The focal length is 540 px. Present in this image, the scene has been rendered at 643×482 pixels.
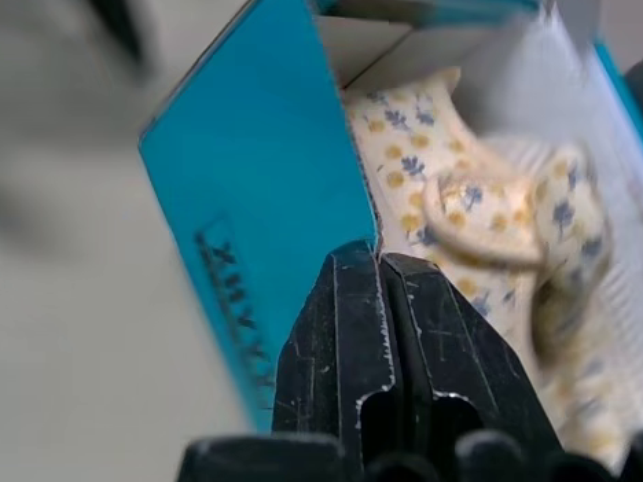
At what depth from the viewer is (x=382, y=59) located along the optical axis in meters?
0.201

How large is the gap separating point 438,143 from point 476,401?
0.141 meters

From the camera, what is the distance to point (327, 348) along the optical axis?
67 mm

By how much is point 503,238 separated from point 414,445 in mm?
124

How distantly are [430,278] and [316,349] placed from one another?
0.023m

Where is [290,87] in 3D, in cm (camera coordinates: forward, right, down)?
(12.3, -0.7, -3.5)

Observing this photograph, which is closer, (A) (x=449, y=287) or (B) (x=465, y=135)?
(A) (x=449, y=287)

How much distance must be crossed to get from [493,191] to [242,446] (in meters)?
0.145

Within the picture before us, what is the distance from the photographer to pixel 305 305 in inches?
3.00

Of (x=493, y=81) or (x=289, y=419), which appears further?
(x=493, y=81)

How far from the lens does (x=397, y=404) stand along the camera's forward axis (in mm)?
62

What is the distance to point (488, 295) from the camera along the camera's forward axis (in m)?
0.174

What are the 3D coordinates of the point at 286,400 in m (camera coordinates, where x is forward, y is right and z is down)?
(0.064, -0.004, 0.019)

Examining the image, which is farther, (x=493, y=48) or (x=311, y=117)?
(x=493, y=48)

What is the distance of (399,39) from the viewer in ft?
0.632

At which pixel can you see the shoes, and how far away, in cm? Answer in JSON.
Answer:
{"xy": [482, 221], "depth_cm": 17.3}

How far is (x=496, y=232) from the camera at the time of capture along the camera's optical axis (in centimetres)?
17.4

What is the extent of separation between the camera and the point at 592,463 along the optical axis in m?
0.058
